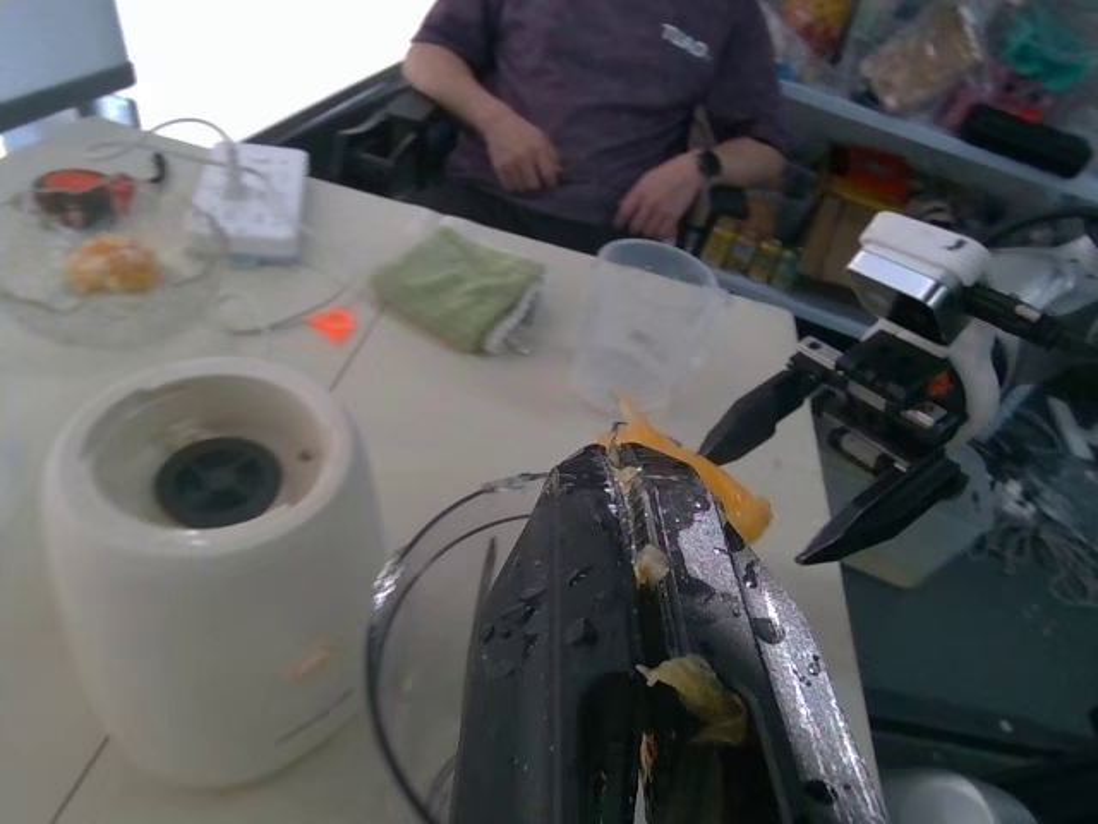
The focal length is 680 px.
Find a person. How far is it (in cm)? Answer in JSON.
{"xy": [618, 86], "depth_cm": 103.0}
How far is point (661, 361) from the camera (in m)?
0.532
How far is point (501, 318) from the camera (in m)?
0.577
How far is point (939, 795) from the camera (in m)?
0.401
